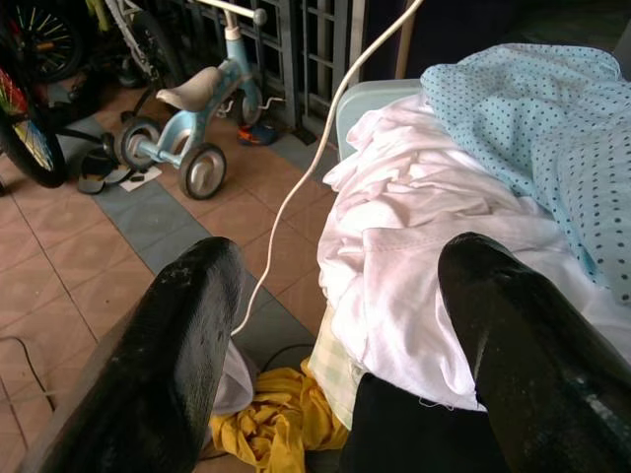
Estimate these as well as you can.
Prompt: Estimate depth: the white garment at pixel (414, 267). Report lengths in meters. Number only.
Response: 0.206

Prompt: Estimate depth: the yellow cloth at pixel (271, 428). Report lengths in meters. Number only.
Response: 0.732

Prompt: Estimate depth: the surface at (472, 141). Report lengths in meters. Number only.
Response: 0.298

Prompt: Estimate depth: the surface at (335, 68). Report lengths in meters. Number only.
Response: 1.140

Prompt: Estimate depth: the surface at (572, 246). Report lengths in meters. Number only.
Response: 0.211

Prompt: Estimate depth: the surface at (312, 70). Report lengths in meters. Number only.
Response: 1.238

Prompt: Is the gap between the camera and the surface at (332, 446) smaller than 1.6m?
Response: yes

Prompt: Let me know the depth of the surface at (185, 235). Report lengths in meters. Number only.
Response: 1.082

